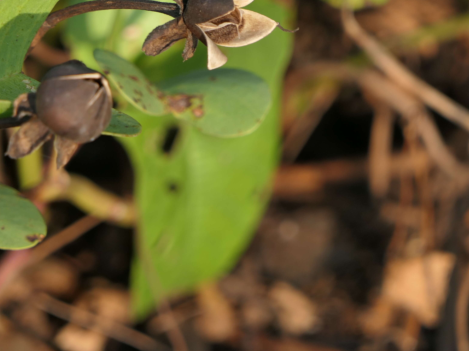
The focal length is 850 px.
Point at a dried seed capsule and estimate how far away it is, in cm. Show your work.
Position in the image: (74, 102)
Edges: (53, 67), (96, 137)
Size in pixels = √((96 − 53)² + (137 − 67)²) = 82 px
Real size ≈ 1.3 cm
Depth = focal length × real size ÷ size in pixels = 850 × 1.3 ÷ 82 = 13.5 cm
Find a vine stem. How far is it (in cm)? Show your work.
Position in the image: (103, 5)
Edges: (43, 22), (177, 5)
Size in pixels = √((177 − 43)² + (22 − 5)²) = 135 px
Real size ≈ 2.4 cm
Depth = focal length × real size ÷ size in pixels = 850 × 2.4 ÷ 135 = 15.1 cm
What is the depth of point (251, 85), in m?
0.166
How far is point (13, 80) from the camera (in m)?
0.155
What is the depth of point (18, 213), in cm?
15.3
